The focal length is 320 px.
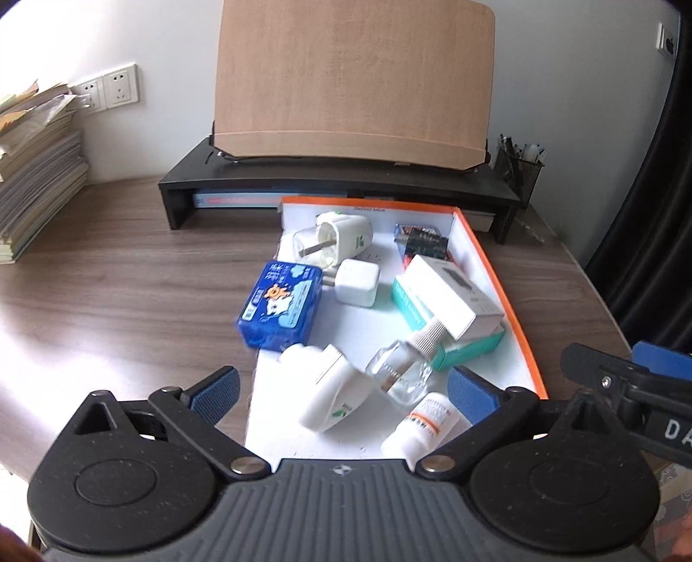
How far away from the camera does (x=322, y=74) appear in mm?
352

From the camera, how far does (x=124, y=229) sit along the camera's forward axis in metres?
0.409

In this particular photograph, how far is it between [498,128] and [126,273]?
654 mm

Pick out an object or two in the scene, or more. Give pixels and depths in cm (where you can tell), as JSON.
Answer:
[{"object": "teal box", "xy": [467, 348], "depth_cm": 26.3}, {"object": "white box", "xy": [450, 294], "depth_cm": 23.5}, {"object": "pill bottle", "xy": [422, 430], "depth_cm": 20.1}, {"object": "black monitor riser", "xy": [337, 184], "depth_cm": 37.2}, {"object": "blue tissue pack", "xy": [281, 305], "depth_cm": 27.5}, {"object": "glass vial", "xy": [400, 374]}]

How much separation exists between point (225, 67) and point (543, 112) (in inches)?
22.28

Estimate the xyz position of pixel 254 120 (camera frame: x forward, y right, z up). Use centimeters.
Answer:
(38.0, -12.2, 23.7)

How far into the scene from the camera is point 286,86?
359 millimetres

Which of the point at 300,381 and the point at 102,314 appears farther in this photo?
the point at 102,314

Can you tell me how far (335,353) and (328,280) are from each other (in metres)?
0.134

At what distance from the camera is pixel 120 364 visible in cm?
25.2

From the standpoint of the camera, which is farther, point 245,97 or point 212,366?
point 245,97

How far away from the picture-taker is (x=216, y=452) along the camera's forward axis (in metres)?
0.064

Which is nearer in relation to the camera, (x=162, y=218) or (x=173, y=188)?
(x=173, y=188)

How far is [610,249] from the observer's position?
1.951ft

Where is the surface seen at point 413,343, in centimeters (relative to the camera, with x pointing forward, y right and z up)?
(24.3, 5.4, -3.7)

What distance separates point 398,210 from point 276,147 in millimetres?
182

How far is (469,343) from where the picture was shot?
0.847 ft

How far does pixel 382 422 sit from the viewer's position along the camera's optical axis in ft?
0.772
